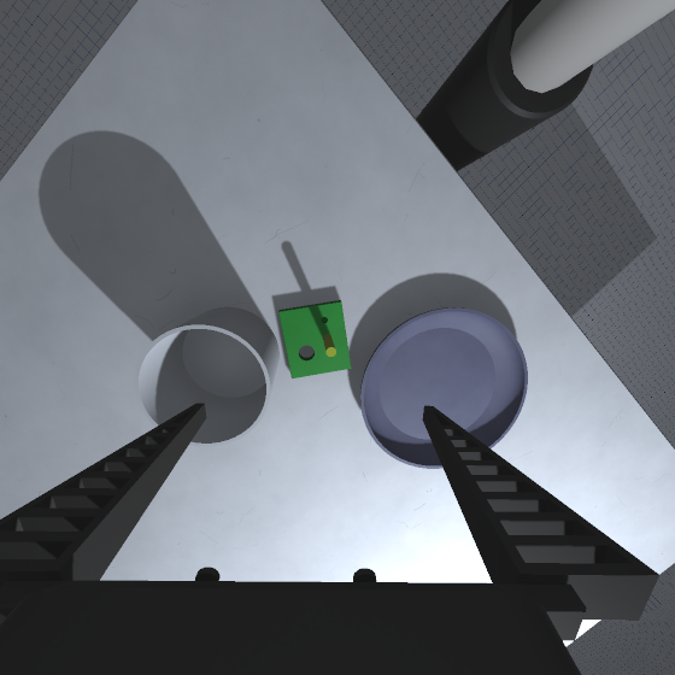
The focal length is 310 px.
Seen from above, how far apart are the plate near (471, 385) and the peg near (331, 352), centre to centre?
5.0 inches.

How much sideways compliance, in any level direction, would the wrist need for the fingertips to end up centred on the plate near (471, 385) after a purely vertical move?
5.5 inches.

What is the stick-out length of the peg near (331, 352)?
1.8 inches.

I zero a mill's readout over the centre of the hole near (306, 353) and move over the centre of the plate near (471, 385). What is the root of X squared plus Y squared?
5.5 inches.

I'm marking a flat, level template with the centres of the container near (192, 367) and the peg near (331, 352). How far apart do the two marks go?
3.6 inches.

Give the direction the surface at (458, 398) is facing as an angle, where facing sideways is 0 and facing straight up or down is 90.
90 degrees.

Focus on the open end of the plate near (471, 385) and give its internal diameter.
6.3 inches.

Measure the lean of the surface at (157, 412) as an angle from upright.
1 degree.

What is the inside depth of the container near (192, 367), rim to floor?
3.1 inches.

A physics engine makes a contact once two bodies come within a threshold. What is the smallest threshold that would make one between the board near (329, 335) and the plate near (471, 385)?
0.5 inches.

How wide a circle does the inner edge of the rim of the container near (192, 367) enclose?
3.4 inches.

